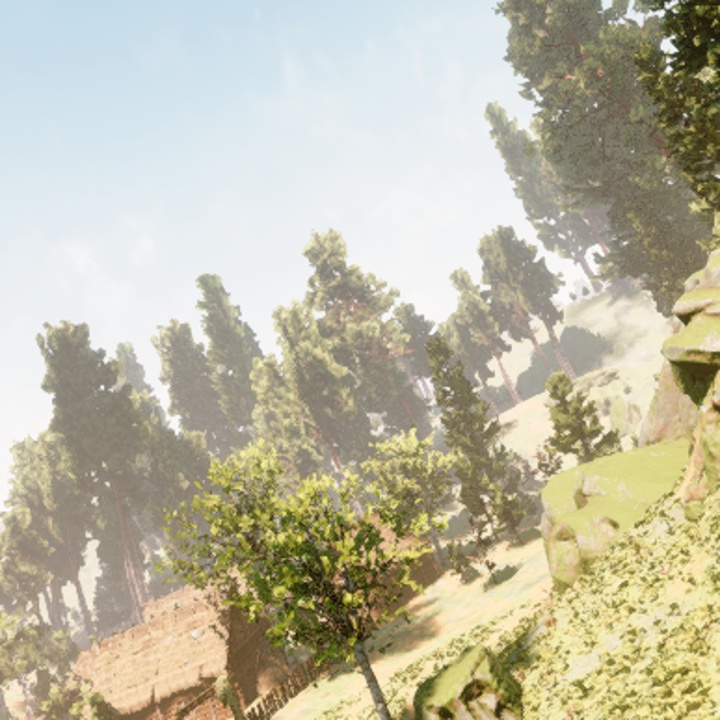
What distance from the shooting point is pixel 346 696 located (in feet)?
117

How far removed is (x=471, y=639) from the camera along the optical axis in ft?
115

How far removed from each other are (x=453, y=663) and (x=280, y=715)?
20874 millimetres

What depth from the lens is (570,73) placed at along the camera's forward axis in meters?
71.8

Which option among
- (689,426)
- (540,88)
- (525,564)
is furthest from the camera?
(540,88)

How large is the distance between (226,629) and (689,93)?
50823mm

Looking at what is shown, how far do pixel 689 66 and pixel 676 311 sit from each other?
10465mm

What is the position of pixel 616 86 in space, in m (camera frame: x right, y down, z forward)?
(29.48, -31.50, 64.88)

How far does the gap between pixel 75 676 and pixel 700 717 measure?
62.1 metres

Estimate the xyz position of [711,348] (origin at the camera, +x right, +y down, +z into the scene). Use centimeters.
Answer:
(1293, -51, 2148)

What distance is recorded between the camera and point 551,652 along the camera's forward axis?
863 inches

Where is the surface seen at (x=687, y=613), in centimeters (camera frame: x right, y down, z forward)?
(965, 731, 1784)

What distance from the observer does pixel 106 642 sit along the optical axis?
2031 inches

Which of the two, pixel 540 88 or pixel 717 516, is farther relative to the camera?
pixel 540 88

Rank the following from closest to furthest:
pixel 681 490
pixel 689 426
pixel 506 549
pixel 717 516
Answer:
pixel 717 516
pixel 681 490
pixel 689 426
pixel 506 549

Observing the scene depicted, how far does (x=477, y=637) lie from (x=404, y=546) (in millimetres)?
24188

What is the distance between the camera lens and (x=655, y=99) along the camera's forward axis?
39018 mm

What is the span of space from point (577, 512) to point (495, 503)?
26.6 metres

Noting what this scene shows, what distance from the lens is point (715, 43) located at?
22636 mm

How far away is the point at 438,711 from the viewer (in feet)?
64.6

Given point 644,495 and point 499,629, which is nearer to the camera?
point 644,495

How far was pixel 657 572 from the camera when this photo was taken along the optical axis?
69.7 feet

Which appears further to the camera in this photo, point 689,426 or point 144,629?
point 144,629
